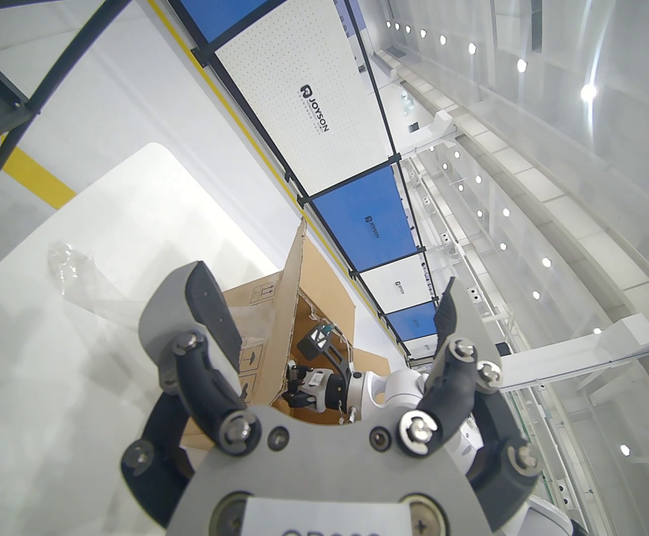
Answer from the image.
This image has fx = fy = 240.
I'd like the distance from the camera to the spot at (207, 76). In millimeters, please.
About 1913 millimeters.
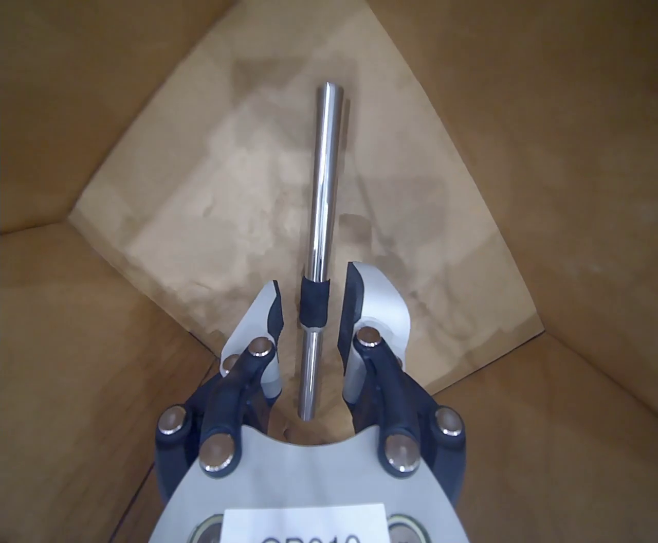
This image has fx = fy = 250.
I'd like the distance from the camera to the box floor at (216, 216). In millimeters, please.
About 156 millimeters.
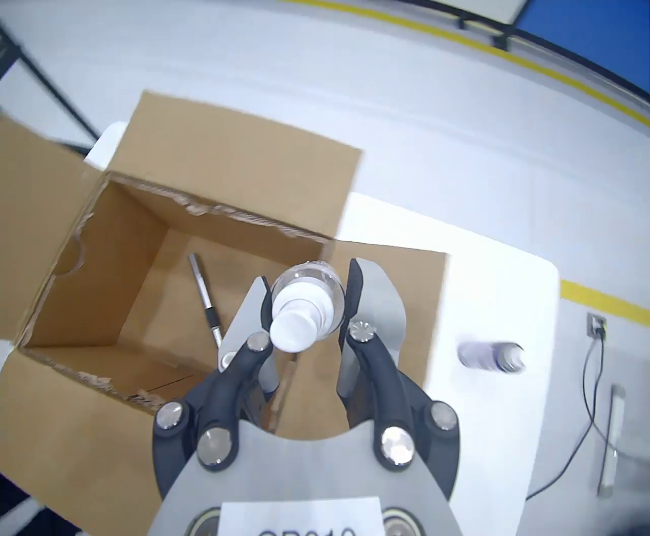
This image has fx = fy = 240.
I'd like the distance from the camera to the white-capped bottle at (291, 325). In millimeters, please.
About 82 millimeters.
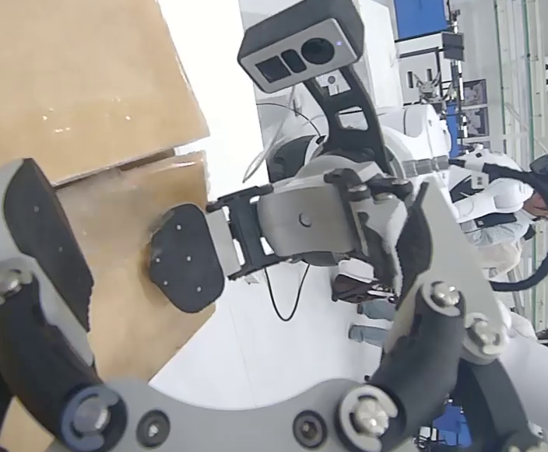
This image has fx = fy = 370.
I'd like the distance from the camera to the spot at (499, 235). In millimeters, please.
About 1792 millimeters.
